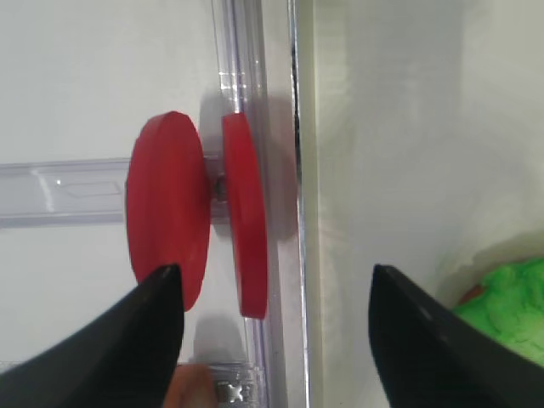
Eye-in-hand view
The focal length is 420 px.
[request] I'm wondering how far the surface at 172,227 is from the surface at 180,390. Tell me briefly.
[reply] Somewhere around 92 millimetres.
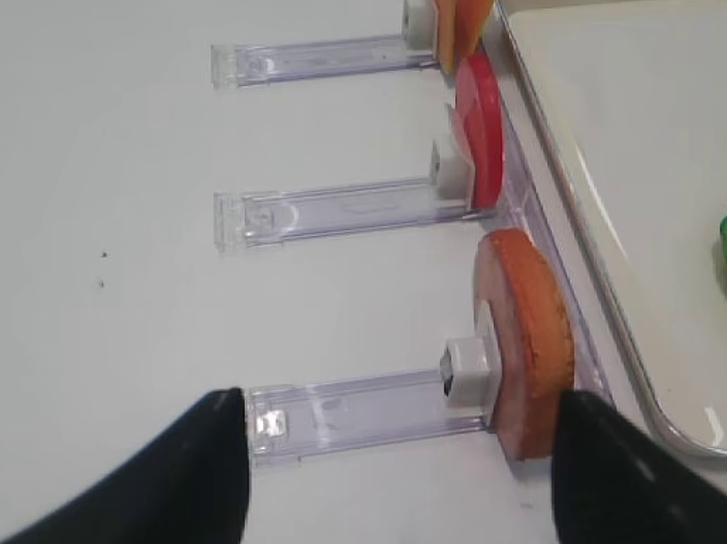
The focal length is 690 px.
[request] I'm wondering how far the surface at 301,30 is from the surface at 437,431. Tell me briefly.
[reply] Somewhere around 314 millimetres.
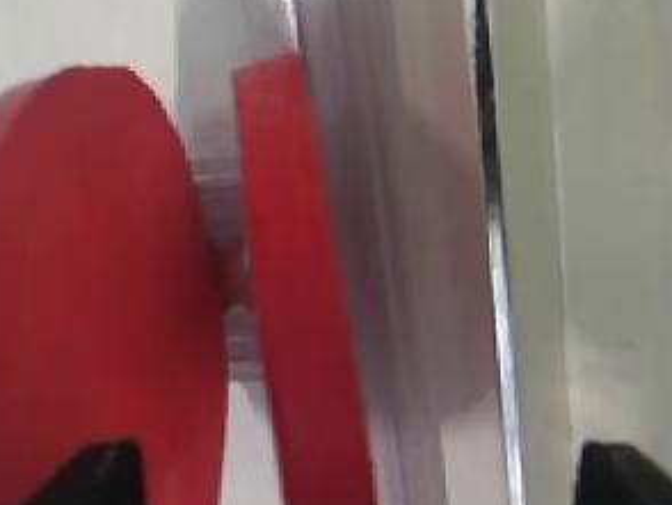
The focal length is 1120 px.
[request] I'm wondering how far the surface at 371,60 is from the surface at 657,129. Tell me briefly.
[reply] Somewhere around 45 millimetres.
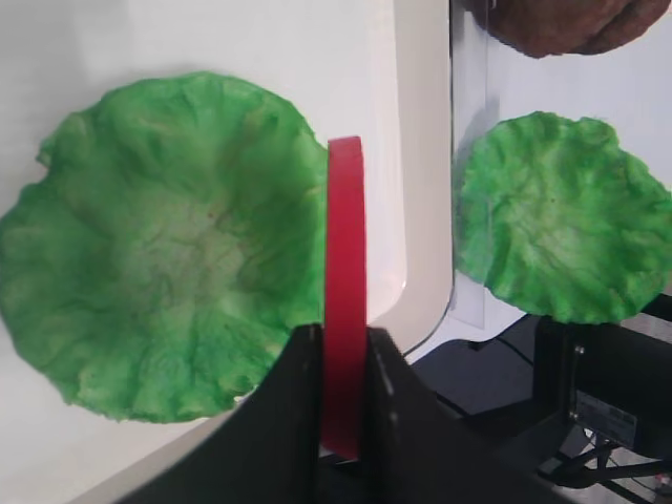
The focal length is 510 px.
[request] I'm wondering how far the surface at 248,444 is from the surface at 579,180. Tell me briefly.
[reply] Somewhere around 237 millimetres.
